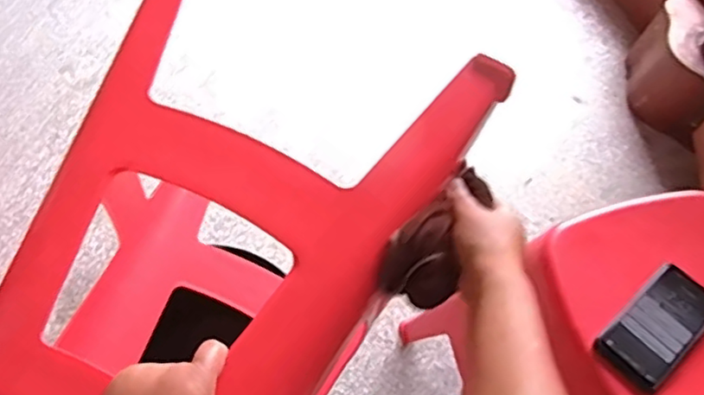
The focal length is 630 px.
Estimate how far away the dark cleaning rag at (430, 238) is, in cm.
55.4
